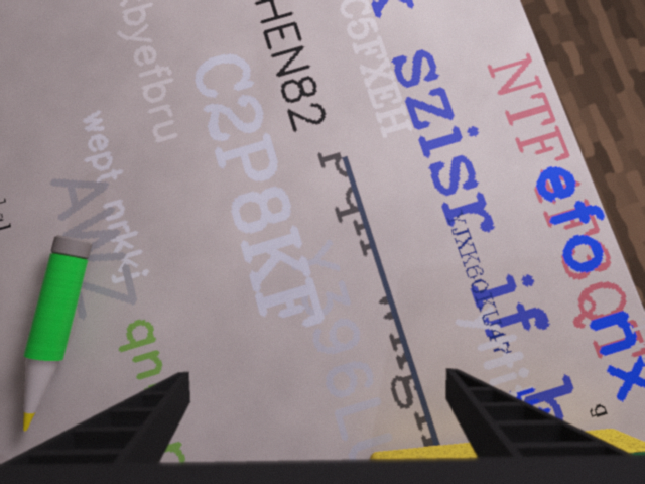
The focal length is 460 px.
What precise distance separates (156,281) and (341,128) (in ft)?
0.385

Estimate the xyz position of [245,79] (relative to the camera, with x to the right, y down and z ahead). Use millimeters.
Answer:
(-39, -83, 238)

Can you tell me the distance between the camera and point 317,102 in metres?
0.235

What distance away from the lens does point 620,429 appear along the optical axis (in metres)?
0.210

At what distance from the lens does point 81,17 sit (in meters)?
0.244

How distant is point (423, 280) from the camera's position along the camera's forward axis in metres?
0.221

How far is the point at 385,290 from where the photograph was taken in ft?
0.724

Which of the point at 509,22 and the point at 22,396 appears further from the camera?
the point at 509,22

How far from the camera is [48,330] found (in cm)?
20.6

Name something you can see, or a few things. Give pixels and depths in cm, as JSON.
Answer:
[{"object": "marker", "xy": [52, 318], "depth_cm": 20.7}]

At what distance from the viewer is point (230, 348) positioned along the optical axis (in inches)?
8.59

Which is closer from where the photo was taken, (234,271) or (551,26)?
(234,271)

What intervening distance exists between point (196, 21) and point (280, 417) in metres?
0.203

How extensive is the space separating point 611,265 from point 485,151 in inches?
3.15

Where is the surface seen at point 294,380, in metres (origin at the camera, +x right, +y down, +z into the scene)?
(-0.013, 0.064, 0.215)

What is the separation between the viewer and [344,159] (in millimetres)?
230

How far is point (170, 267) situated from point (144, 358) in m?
0.044

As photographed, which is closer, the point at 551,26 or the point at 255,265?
the point at 255,265
